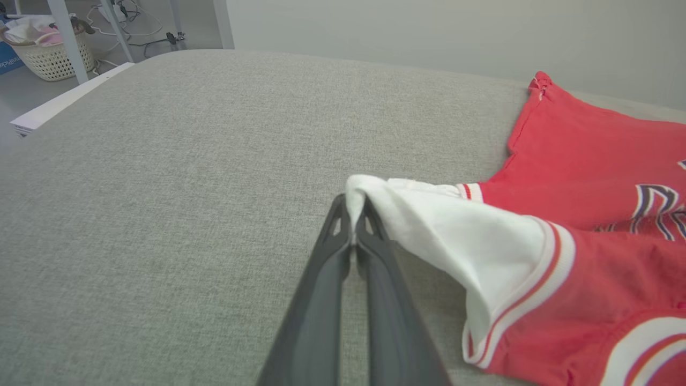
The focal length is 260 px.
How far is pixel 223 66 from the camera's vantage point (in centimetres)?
31.6

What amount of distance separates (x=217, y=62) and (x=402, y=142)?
0.855 ft

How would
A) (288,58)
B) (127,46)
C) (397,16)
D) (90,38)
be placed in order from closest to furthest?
(288,58) < (397,16) < (127,46) < (90,38)

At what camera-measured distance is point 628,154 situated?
23.5 cm

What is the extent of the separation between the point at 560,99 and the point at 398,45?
0.351 m

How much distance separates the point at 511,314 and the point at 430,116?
0.192 meters

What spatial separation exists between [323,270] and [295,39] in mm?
624

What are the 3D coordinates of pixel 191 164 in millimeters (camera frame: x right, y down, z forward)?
(-112, -15, 193)

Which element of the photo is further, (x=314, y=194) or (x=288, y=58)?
(x=288, y=58)

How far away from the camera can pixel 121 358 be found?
115mm

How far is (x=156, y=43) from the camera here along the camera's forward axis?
123.9 centimetres

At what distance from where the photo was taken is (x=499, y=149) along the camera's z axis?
23.1cm

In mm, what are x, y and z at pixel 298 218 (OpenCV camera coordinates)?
(-28, 22, 168)

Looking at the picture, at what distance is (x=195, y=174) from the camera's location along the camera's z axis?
0.615 feet

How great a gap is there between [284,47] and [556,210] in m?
0.599

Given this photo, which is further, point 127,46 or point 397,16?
point 127,46

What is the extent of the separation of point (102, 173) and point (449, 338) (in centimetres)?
25.0

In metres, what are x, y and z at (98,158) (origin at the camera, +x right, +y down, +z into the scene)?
(-0.187, -0.020, 0.195)

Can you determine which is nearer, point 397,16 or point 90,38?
point 397,16

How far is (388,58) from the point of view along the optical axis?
1.900ft

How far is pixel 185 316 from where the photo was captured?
5.07 inches

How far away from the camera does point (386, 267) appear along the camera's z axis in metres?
0.071

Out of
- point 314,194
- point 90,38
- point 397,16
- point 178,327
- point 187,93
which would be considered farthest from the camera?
point 90,38
